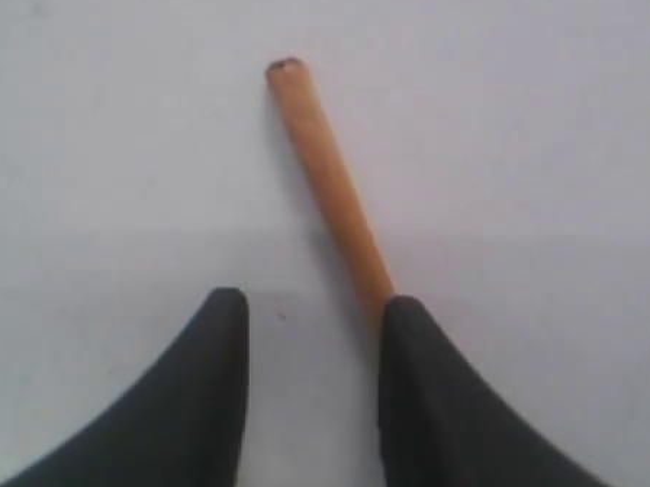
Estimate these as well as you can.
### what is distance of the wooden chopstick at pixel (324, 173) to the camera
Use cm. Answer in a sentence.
The depth of the wooden chopstick at pixel (324, 173) is 12.6 centimetres.

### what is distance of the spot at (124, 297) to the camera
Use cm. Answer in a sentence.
The depth of the spot at (124, 297) is 13.3 centimetres.

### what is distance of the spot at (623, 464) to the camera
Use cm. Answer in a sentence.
The depth of the spot at (623, 464) is 15.3 centimetres.

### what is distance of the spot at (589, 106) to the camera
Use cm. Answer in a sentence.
The depth of the spot at (589, 106) is 12.8 centimetres.

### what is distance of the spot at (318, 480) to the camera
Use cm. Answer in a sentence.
The depth of the spot at (318, 480) is 14.8 centimetres.

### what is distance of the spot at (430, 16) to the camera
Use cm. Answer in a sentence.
The depth of the spot at (430, 16) is 12.1 centimetres.

